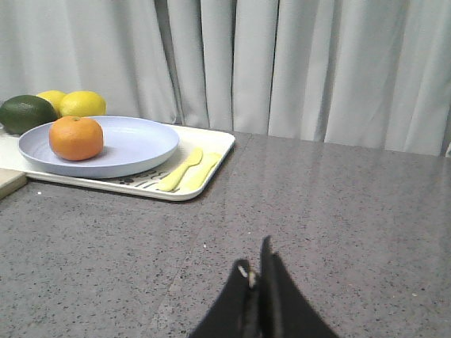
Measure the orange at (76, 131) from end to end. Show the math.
Real span ≈ 6.4 cm
Edges: (76, 116), (76, 160)
Span in the image = 160 − 116 = 44 px
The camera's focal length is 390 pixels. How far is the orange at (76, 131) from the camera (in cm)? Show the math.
Distance from the camera = focal length × real span ÷ span in the image = 390 × 6.4 ÷ 44 = 56.7 cm
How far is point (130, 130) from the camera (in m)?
0.702
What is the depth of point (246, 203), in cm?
50.9
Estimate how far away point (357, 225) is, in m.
0.482
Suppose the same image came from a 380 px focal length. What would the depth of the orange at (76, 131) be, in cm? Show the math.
Distance from the camera = focal length × real span ÷ span in the image = 380 × 6.4 ÷ 44 = 55.3 cm
